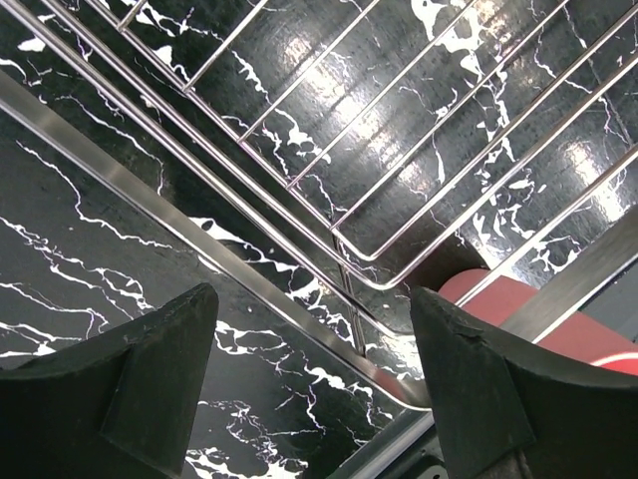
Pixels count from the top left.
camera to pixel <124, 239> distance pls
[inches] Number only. 7.9
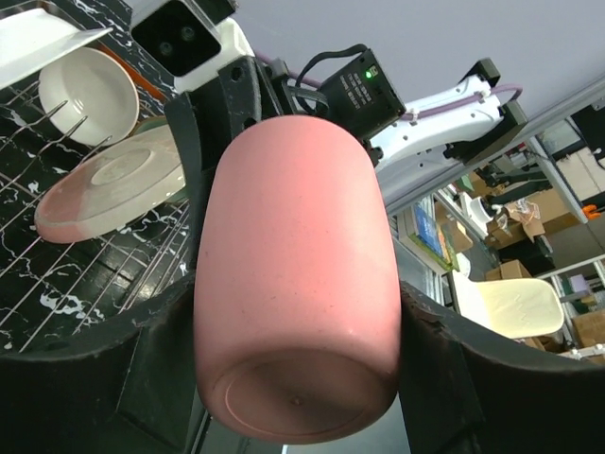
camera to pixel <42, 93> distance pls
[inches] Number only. 17.6
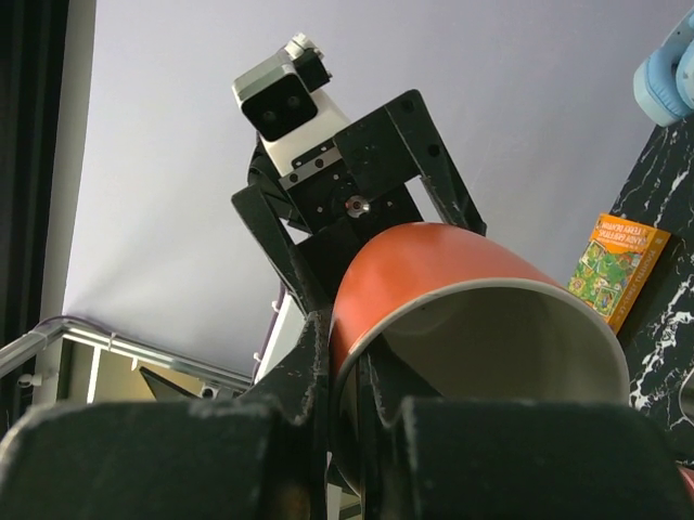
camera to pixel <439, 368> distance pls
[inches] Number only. 7.0
